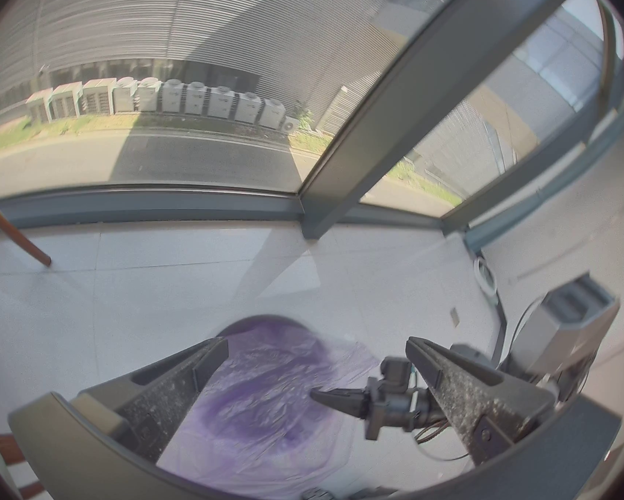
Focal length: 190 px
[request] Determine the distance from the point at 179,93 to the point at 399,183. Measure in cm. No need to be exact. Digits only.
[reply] 88
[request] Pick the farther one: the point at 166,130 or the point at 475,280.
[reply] point at 475,280
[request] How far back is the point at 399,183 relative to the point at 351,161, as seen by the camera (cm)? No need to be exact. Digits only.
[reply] 37
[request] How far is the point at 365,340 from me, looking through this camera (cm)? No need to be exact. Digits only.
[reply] 58
